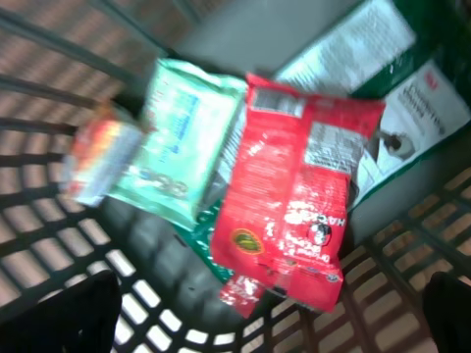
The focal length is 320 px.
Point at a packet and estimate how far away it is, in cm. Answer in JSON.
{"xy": [193, 97], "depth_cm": 25.3}
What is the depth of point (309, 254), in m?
0.237
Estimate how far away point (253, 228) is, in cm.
24.8
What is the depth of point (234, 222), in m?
0.255
